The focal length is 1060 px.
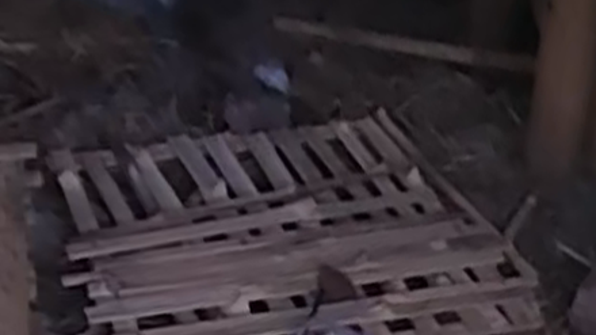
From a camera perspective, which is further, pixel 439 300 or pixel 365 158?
pixel 365 158

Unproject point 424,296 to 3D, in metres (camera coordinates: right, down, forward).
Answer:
(0.150, 0.152, 1.244)

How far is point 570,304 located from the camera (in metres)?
1.195

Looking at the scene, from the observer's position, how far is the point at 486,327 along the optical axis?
1.224 metres

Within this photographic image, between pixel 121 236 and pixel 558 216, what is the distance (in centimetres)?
60.0

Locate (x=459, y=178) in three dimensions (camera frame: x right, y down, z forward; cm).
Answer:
(24.3, 1.6, 157.8)

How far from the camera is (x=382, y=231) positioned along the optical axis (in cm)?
133.1

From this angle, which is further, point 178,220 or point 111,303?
point 178,220

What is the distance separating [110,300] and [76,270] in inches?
2.97

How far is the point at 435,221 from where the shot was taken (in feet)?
4.477

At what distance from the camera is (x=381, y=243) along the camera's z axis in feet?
4.306

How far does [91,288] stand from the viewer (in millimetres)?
1160

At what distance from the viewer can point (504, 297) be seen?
49.59 inches

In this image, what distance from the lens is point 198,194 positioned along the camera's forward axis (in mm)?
1375

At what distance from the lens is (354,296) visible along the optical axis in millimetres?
1212

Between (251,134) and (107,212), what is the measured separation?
0.262 metres

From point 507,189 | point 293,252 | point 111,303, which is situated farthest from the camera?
point 507,189

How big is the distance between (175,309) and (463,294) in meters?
0.347

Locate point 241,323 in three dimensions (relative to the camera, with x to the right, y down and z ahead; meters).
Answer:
(-0.060, 0.168, 1.152)

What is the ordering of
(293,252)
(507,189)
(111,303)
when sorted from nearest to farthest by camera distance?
(111,303) < (293,252) < (507,189)

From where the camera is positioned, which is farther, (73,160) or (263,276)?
(73,160)

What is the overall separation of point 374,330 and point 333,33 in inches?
31.37

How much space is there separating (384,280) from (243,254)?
0.169 meters
